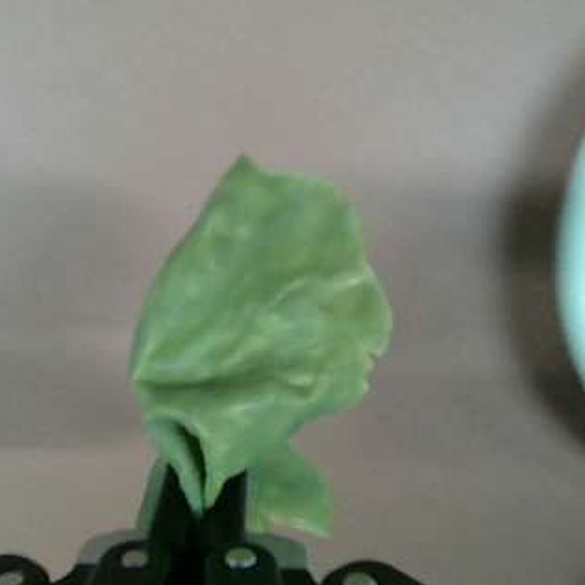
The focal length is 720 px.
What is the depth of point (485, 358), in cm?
26.9
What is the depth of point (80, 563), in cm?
12.2
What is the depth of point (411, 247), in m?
0.263
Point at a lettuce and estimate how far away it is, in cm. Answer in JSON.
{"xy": [260, 334], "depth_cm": 13.7}
